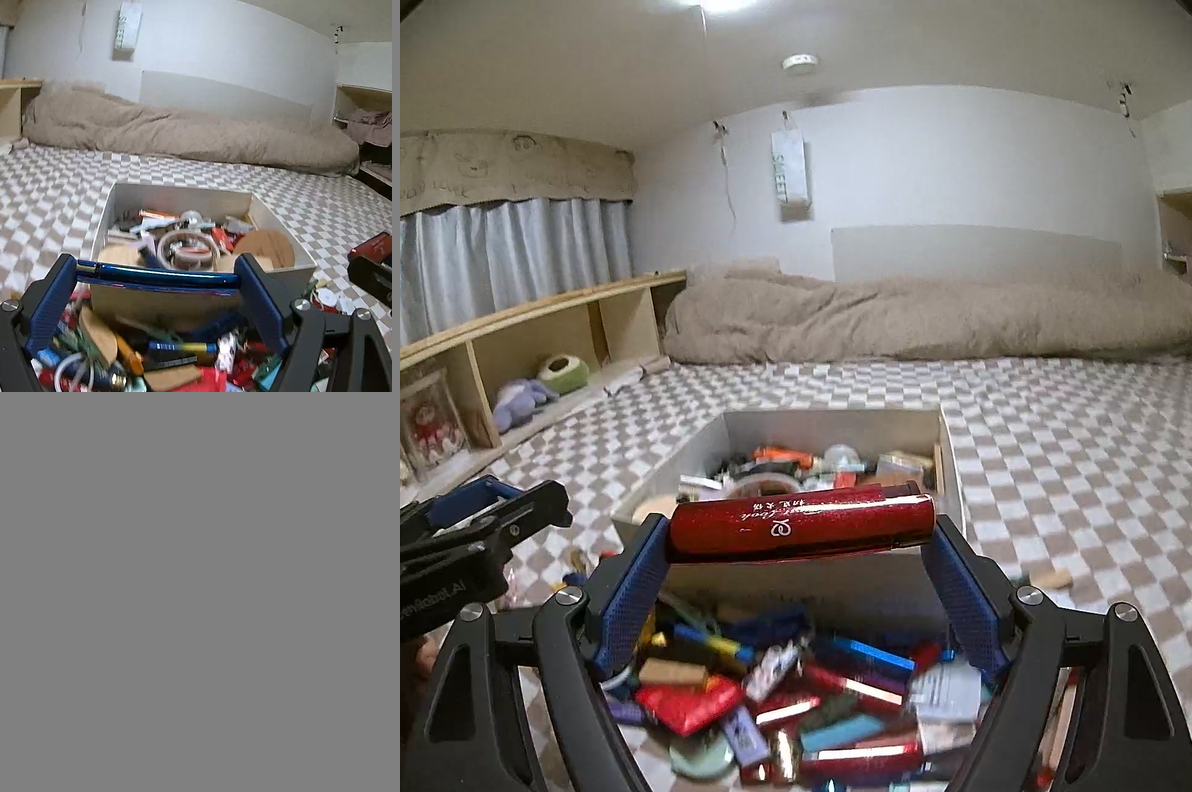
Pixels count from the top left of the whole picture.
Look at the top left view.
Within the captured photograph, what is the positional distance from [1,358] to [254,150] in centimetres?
117.7

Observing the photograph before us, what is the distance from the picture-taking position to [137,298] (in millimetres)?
253

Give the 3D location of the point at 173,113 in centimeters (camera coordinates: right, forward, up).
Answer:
(-10.9, 117.8, 43.0)

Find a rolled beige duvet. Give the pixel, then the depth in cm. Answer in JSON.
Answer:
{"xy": [187, 137], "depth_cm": 110.3}

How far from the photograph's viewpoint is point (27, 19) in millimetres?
856

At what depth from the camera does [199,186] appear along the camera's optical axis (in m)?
0.814

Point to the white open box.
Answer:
(114, 207)

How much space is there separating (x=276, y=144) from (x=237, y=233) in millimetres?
847

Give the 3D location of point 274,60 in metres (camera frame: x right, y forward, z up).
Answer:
(0.550, 1.306, 0.867)

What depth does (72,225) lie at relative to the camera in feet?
1.555

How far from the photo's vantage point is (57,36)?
3.186ft

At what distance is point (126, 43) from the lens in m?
1.023

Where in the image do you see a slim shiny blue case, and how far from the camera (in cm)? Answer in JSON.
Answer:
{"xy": [156, 273], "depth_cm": 10.2}

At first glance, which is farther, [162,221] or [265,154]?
[265,154]

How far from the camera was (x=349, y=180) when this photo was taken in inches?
48.95

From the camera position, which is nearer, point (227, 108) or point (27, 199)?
point (27, 199)

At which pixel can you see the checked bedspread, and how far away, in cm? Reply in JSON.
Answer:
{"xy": [2, 207], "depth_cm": 42.9}

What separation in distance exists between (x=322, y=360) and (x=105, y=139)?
3.526ft

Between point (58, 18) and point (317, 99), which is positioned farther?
point (317, 99)

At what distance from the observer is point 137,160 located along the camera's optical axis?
3.188 feet

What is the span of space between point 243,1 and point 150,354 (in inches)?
65.81
